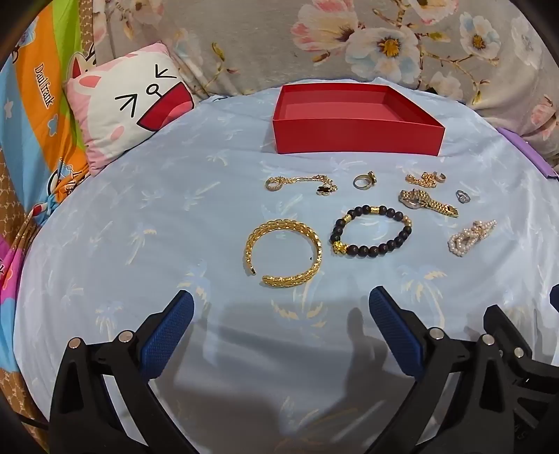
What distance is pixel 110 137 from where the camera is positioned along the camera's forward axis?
0.369m

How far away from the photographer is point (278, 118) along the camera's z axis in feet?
0.955

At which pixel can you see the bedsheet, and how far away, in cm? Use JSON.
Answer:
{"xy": [140, 217], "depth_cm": 22.0}

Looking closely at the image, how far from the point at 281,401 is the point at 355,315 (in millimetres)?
69

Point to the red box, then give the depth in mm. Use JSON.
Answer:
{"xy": [356, 119], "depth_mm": 226}

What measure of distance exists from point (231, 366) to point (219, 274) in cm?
6.9

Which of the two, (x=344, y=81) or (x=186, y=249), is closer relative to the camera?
(x=186, y=249)

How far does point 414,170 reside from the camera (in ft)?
0.734

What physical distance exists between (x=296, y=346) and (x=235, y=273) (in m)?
0.069

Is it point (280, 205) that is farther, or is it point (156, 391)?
point (280, 205)

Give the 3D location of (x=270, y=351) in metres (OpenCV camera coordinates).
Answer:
(-0.006, 0.074, 0.113)

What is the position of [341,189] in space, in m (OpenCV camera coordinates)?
(0.063, -0.038, 0.210)

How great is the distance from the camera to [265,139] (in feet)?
1.030

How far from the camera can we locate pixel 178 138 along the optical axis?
39.7cm

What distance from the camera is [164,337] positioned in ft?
0.237

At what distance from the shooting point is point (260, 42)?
16.76 inches

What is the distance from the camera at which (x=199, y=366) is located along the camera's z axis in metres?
0.107

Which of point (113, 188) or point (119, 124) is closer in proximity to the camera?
point (113, 188)

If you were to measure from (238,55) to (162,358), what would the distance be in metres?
0.677
